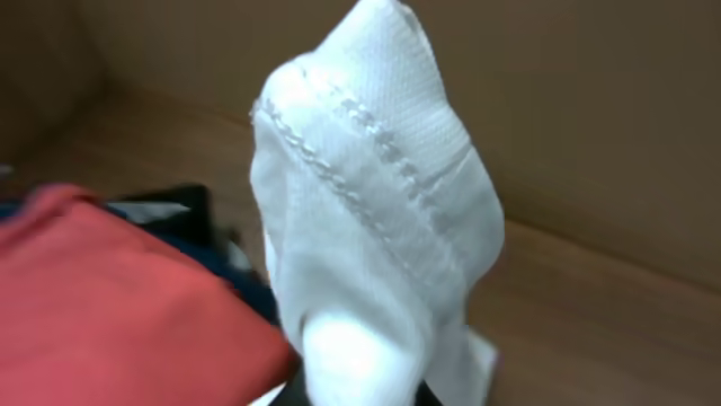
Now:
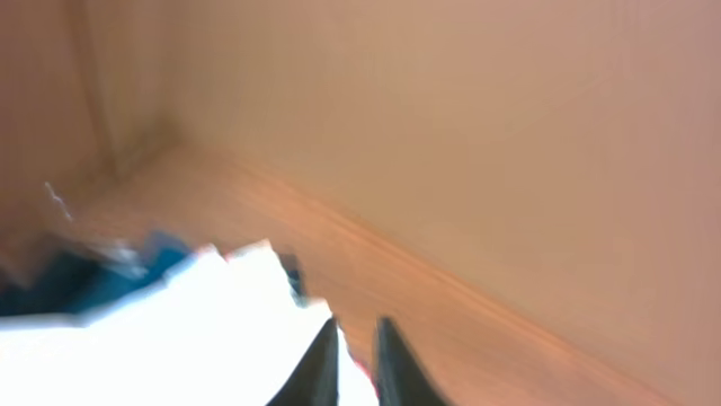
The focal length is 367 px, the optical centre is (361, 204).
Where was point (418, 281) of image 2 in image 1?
hidden
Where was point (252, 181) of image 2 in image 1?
[196, 119]
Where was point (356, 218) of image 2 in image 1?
hidden
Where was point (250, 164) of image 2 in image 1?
[192, 102]
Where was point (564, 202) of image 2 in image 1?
[514, 47]
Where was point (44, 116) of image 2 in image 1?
out of view
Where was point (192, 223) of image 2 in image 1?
[129, 170]
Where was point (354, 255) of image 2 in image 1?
hidden
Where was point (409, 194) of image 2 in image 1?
hidden
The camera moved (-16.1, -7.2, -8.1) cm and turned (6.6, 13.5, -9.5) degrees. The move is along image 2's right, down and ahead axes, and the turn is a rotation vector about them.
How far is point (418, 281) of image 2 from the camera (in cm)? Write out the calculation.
In image 1: hidden, so can't triangulate
Depth ≈ 52.7 cm
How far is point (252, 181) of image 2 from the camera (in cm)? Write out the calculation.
In image 1: (196, 119)
Lens distortion: small
Corrected for the turn = (196, 119) rotated by (-6.6, -13.5, 9.5) degrees = (100, 117)
Parallax in x = 100 - 252 = -152 px
Pixels from centre = 100 - 361 = -261 px
Depth = (focal length × move right - pixels from centre × move ahead) / parallax = (367 × (-16.1) - (-261) × (-8.1)) / (-152) = (-5908.7 - 2114.1) / (-152) = -8022.8 / (-152) = 52.8 cm
